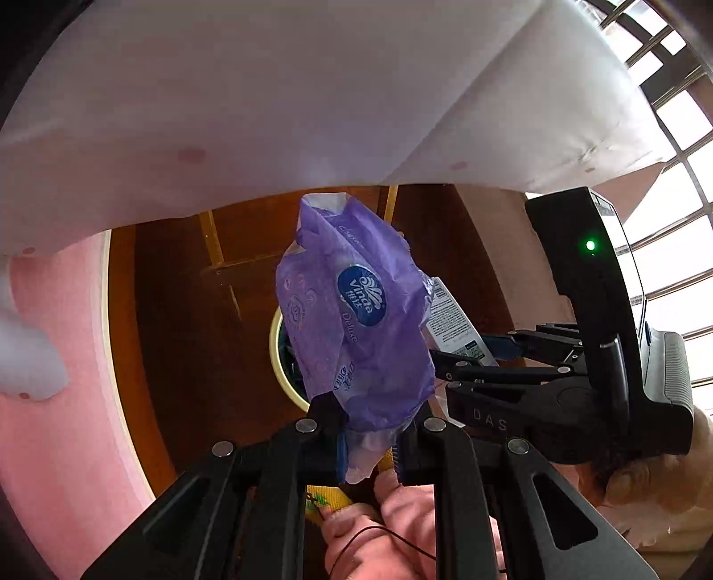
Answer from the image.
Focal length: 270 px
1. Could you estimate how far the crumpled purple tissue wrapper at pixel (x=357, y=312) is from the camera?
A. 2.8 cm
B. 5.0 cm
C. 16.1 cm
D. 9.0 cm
D. 9.0 cm
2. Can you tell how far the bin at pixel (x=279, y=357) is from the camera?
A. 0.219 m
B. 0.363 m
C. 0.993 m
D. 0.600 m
B. 0.363 m
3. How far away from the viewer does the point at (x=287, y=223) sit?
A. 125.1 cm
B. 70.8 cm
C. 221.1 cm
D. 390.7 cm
B. 70.8 cm
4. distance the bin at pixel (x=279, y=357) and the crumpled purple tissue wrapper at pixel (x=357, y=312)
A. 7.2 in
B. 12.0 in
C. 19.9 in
B. 12.0 in
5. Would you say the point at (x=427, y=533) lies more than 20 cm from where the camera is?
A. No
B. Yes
B. Yes
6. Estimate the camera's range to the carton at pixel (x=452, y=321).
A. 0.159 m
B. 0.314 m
A. 0.159 m
